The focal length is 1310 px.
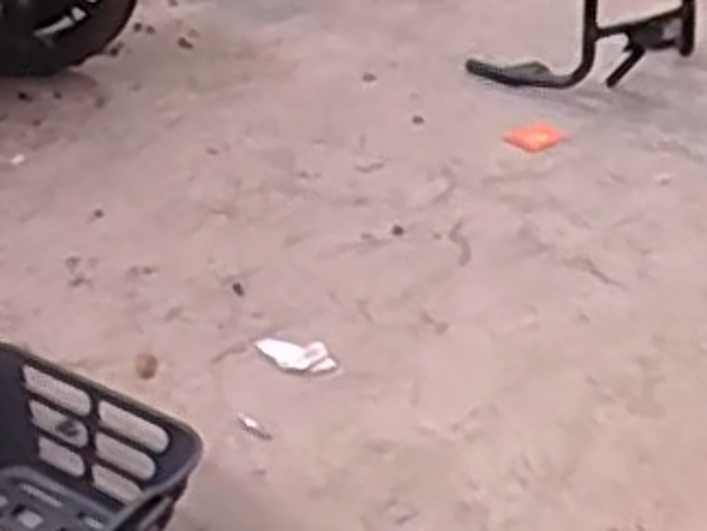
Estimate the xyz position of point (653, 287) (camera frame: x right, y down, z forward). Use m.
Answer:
(0.330, 0.024, 1.544)

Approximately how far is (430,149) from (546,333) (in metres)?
0.445

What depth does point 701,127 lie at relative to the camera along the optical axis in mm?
1921

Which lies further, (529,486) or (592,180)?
(592,180)

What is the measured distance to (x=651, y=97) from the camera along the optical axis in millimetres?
2035

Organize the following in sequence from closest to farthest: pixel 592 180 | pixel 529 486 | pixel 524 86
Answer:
pixel 529 486
pixel 592 180
pixel 524 86

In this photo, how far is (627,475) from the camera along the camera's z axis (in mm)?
1263

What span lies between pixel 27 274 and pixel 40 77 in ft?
1.874

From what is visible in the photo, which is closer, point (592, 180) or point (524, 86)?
point (592, 180)

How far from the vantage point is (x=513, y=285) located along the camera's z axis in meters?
1.536

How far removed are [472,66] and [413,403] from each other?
0.852 metres

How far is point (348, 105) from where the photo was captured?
1949mm

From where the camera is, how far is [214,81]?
202.1 centimetres

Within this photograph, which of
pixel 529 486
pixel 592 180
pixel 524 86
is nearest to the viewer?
pixel 529 486

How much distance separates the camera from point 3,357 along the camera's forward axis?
118.8 cm

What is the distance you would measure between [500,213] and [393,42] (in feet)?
1.765

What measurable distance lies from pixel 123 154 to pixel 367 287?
434 millimetres

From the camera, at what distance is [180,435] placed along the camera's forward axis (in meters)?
1.090

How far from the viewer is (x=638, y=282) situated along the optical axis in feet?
5.080

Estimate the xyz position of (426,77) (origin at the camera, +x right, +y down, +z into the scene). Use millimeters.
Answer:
(105, -282, 2008)

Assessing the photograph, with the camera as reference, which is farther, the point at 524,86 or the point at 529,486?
the point at 524,86

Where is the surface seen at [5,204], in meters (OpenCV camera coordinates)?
(-0.445, -0.079, 1.632)

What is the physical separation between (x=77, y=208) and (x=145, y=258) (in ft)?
0.442
